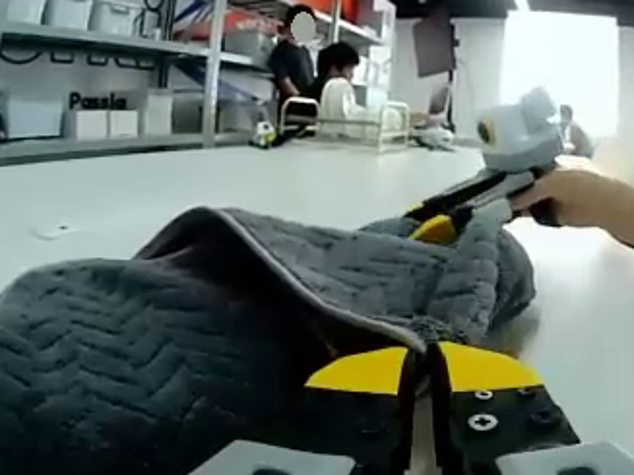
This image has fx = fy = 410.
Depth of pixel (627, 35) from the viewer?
approx. 395cm

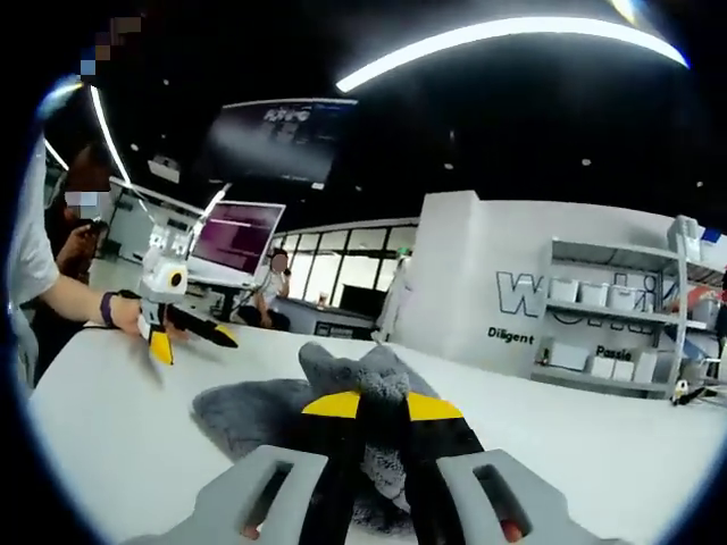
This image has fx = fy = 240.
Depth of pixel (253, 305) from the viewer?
approx. 221cm

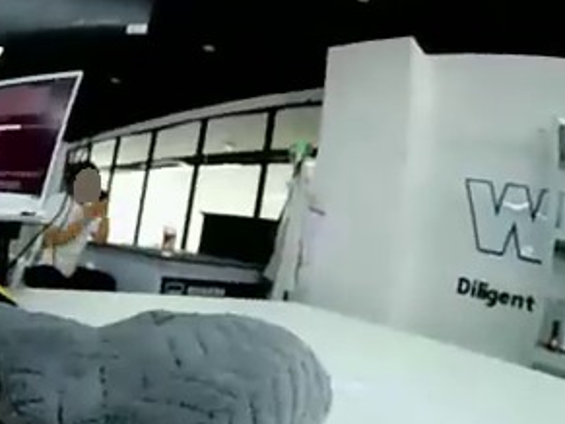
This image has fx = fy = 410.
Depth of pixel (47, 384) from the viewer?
approx. 13cm

